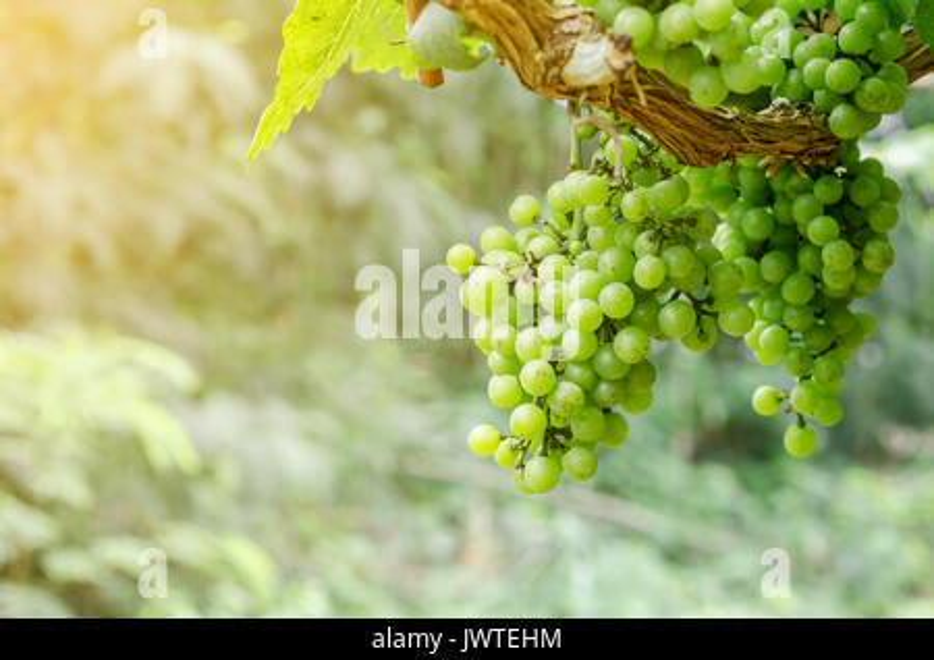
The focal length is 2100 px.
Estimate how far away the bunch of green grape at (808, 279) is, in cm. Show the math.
Opposite edges: (724, 164), (808, 456)
True span ≈ 12.7 cm
Span in the image = √((808 - 724)² + (456 - 164)²) = 304 px
Distance from the camera = focal length · true span / span in the image = 2100 · 12.7 / 304 = 87.7 cm
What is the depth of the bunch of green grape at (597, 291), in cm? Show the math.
Opposite edges: (468, 445), (720, 252)
True span ≈ 12.5 cm
Span in the image = √((720 - 468)² + (445 - 252)²) = 317 px
Distance from the camera = focal length · true span / span in the image = 2100 · 12.5 / 317 = 82.8 cm
